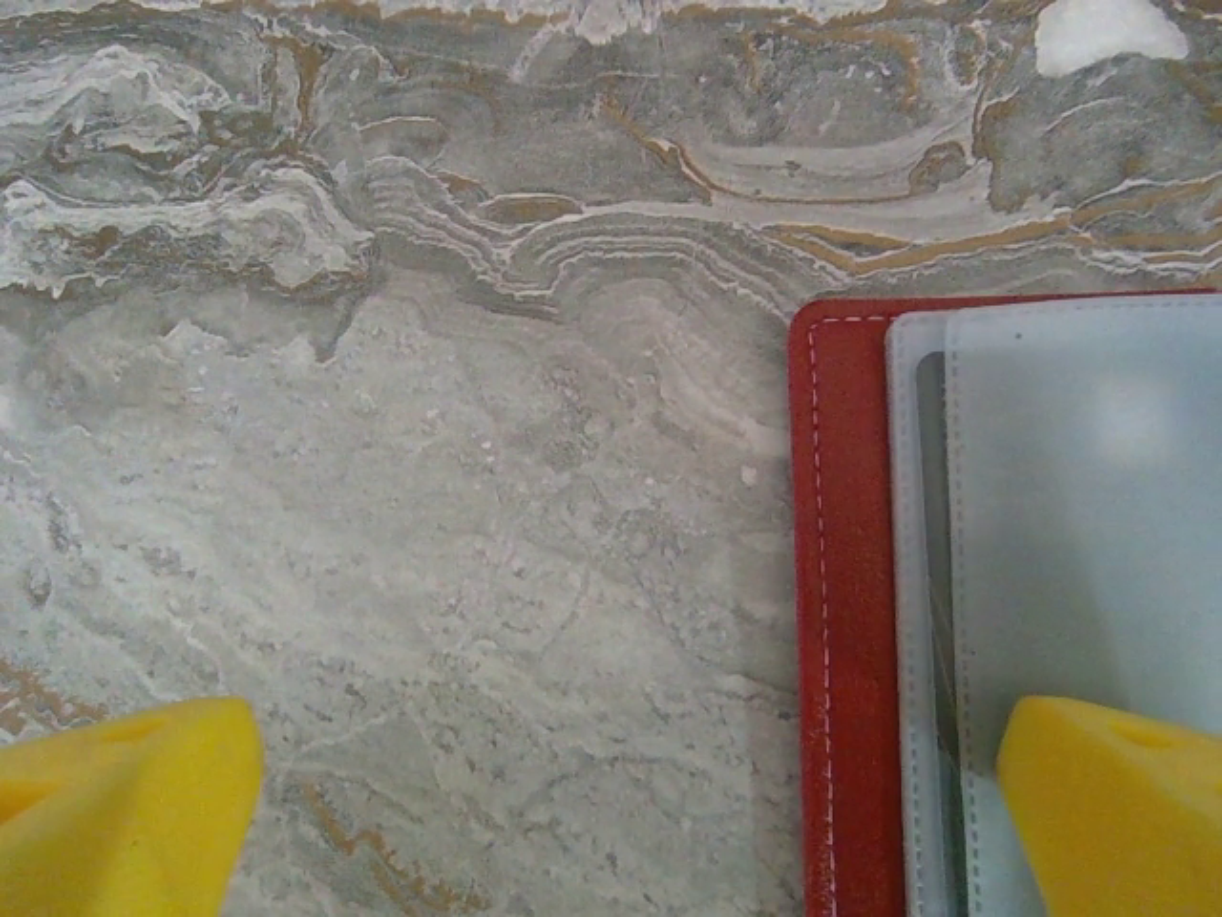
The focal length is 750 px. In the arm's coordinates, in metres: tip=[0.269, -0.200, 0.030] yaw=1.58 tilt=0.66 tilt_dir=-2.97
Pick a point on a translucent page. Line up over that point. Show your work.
Translucent page: pixel (1083, 405)
Spot straight below the gripper: (644, 723)
Gap right in the image ~ 0.062 m
Gap up in the image ~ 0.043 m
Image right, in the arm's axes = (cos(yaw), sin(yaw)) = (cos(1.58), sin(1.58)) = (-0.009, 1.000)
Image up, in the arm's axes = (-sin(yaw), cos(yaw)) = (-1.000, -0.009)
Move = gap right * image right + gap up * image up = 0.062 * (-0.009, 1.000) + 0.043 * (-1.000, -0.009) = (-0.044, 0.062) m
Goal = tip + move = (0.269, -0.200) + (-0.044, 0.062) = (0.225, -0.138) m
Length of the move = sqrt((-0.044)**2 + 0.062**2) = 0.076 m
Lined up before the move (within 0.02 m)? 0.076 >= 0.02, so no
